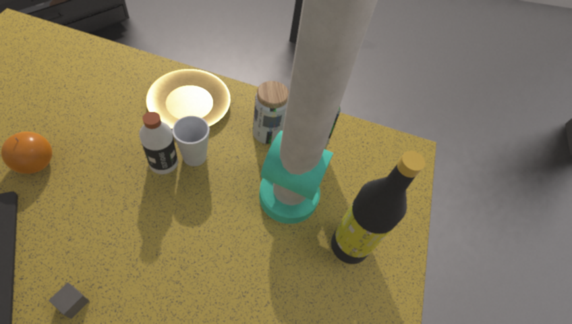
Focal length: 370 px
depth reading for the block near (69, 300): 57.6 cm.
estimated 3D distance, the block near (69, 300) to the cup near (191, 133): 35.9 cm.
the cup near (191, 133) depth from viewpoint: 76.2 cm.
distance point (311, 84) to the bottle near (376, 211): 22.1 cm.
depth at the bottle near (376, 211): 53.9 cm.
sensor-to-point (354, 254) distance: 65.8 cm.
